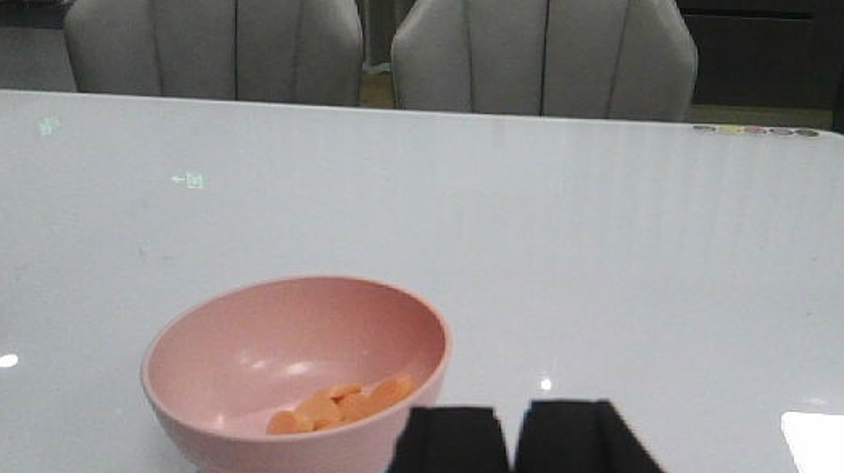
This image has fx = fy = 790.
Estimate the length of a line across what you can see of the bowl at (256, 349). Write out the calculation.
Actual size ≈ 12.2 cm
Opposite edges: (144, 385), (440, 385)
Apparent size = 440 - 144 = 296 px
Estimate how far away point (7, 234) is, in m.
0.585
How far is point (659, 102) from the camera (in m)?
1.208
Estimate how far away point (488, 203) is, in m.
0.671
